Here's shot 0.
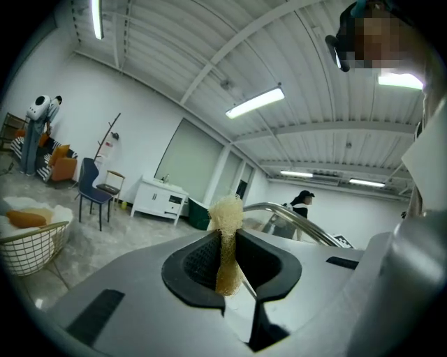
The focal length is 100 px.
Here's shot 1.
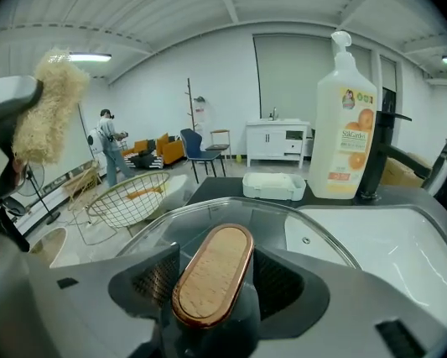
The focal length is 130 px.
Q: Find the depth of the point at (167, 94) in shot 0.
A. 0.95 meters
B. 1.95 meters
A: B
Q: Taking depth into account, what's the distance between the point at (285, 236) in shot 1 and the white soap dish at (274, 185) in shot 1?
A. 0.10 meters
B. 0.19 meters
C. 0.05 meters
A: A
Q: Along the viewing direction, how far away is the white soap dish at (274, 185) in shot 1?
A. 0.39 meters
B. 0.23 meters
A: B
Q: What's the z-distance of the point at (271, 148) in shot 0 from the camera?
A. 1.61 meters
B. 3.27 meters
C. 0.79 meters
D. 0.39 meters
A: B
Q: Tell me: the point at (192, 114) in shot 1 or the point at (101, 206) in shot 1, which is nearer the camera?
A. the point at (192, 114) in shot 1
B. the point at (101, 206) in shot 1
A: B
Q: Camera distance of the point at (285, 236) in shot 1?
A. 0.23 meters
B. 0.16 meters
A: B
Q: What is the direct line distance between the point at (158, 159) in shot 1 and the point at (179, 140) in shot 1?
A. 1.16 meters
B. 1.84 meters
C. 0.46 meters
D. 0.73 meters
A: D
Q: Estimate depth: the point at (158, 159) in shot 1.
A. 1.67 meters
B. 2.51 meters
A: B
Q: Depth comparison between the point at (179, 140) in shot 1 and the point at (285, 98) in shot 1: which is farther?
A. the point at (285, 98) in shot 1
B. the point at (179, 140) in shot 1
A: B
